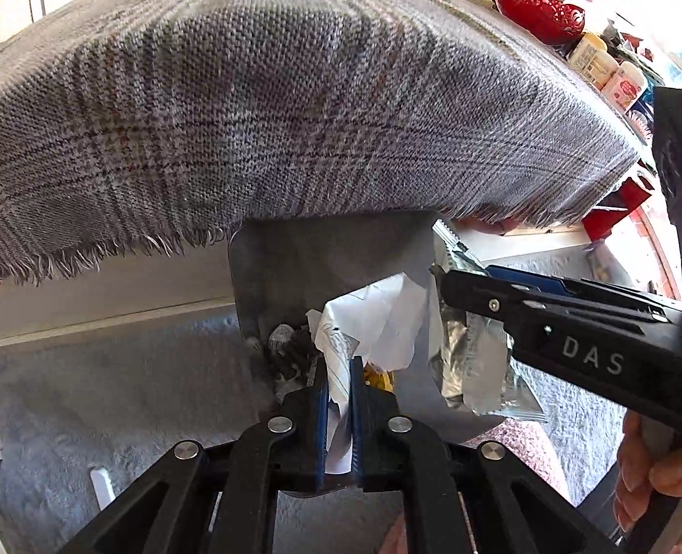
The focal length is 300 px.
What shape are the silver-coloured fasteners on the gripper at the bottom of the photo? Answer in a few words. Round, like small discs
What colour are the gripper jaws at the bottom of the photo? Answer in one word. Black
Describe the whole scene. Black gripper jaws hold a crumpled white piece of paper or wrapper over a dark grey container with some rubbish in it. To the right, another black tool marked DAS is next to a shiny silver wrapper, with part of a hand visible below it. A fringed plaid cloth covers a surface at the top, and assorted containers sit in the upper right corner.
Distance of the grey trash bin at <290, 268> from the lens? [millimeters] approx. 206 millimetres
